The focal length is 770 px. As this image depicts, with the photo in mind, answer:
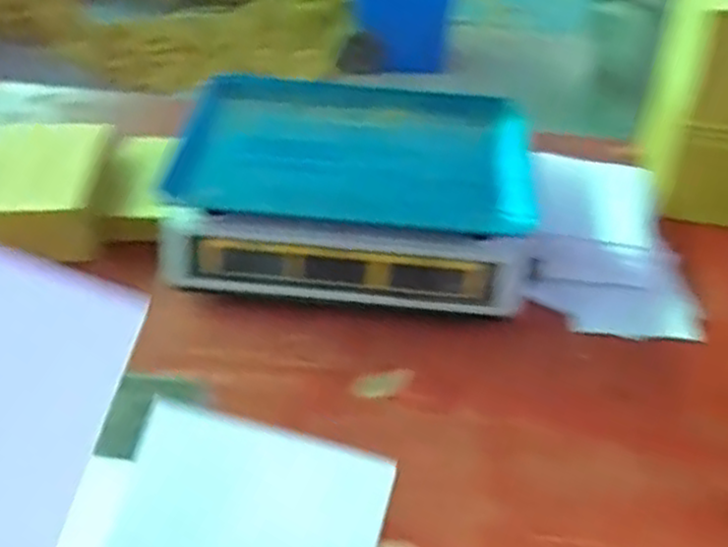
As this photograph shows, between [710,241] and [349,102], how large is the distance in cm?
42.4

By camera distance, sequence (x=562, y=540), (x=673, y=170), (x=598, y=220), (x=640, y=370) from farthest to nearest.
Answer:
(x=673, y=170) > (x=598, y=220) > (x=640, y=370) > (x=562, y=540)

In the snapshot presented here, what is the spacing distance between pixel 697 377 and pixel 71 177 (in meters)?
0.60

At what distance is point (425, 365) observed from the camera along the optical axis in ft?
2.21

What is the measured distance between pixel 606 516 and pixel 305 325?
0.982ft

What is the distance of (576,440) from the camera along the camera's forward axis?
606 mm

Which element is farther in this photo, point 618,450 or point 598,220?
point 598,220

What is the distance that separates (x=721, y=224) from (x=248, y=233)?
537 mm

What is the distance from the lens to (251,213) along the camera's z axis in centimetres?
66.9

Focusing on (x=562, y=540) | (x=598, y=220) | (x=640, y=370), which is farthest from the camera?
(x=598, y=220)

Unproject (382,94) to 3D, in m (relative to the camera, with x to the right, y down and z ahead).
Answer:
(0.020, -0.194, 0.839)

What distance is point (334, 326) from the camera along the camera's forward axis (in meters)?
0.71

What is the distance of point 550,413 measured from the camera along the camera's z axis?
62.7 cm

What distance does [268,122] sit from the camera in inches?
30.15

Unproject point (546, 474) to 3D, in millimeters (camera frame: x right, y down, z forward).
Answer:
(138, 152, 584)

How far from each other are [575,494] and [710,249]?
39.5 cm

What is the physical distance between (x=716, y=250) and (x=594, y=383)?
0.965 ft

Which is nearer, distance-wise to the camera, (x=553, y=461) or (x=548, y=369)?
(x=553, y=461)

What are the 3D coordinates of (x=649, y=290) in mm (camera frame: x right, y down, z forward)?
(262, 16, 709)

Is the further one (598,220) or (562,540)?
(598,220)

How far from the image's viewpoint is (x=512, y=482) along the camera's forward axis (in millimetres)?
577

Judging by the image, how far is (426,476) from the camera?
0.57 metres

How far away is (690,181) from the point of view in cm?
84.3
